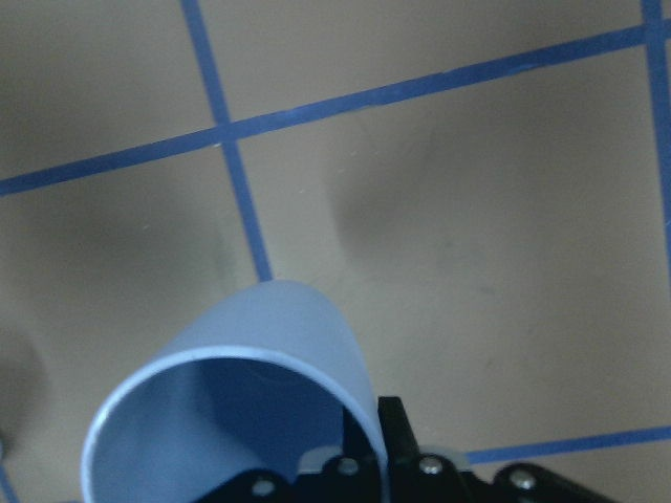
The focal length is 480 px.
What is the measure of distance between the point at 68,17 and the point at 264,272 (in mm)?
184

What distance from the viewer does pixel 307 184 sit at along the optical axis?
0.928 ft

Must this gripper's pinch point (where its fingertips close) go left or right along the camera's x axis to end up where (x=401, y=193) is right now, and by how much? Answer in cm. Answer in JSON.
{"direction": "right", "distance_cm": 2.3}

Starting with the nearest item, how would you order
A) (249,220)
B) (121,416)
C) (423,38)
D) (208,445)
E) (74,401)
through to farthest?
(121,416) < (208,445) < (423,38) < (249,220) < (74,401)

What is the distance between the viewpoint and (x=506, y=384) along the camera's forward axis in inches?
11.85

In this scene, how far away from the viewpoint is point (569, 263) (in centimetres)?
27.9

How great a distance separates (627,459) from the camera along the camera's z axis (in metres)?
0.305

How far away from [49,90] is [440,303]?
0.867 ft

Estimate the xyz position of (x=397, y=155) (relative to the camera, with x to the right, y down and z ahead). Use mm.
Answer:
(32, -52, 274)

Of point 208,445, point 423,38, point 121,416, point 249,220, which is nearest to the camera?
point 121,416

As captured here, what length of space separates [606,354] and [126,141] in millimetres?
314

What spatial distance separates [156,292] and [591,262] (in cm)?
26.5

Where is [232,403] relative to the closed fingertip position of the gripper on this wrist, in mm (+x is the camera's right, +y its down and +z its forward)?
(-58, 7, 47)

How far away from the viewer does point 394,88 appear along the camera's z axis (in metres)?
0.265

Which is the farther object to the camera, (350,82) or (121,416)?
(350,82)

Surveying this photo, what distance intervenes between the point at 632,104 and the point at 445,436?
0.737ft

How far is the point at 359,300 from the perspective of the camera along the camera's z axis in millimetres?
297

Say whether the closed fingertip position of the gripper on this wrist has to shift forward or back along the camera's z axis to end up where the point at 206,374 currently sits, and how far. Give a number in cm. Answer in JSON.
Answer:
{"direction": "forward", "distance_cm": 4.6}

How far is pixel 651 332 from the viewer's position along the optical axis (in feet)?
0.932

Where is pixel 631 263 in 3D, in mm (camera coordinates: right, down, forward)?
(165, 9, 276)

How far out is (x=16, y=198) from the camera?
304 mm

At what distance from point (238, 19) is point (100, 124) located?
0.339 ft

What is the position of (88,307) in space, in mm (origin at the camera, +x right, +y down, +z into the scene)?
(-166, 39, 318)

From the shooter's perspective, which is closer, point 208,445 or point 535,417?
point 208,445

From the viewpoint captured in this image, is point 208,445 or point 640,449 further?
point 640,449

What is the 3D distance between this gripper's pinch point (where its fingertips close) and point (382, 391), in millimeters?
155

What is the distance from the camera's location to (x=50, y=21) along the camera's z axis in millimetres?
275
